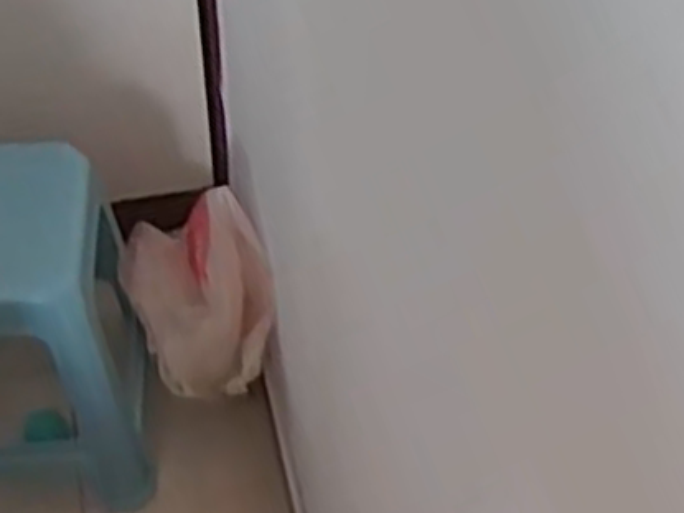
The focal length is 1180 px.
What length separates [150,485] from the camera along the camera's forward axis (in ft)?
5.818

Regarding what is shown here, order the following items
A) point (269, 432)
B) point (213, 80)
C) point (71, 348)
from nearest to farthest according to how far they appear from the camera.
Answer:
point (71, 348) < point (269, 432) < point (213, 80)

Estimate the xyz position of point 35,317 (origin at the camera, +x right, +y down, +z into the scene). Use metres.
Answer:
(-0.375, 0.074, 1.422)

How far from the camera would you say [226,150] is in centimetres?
226.9

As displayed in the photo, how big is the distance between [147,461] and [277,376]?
0.264 metres

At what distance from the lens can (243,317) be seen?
5.692 ft

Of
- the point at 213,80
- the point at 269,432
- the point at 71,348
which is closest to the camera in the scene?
the point at 71,348

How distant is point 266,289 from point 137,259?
0.827 feet

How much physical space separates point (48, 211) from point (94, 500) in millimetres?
516

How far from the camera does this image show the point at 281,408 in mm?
1726

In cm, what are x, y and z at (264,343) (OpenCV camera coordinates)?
(-11.3, 12.6, 169.1)

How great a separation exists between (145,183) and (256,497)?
3.252ft

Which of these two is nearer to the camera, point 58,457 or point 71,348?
point 71,348

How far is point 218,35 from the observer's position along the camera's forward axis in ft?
6.776

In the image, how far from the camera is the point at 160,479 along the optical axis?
1.823 meters

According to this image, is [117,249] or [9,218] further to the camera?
[117,249]

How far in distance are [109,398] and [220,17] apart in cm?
69.9

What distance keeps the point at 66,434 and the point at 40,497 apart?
0.149 meters

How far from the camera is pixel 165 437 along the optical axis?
5.913ft

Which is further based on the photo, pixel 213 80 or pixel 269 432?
pixel 213 80

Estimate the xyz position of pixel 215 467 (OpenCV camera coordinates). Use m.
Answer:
(-0.195, 0.323, 1.791)

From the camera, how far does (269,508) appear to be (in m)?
1.764

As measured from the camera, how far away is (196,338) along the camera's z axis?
1773 millimetres
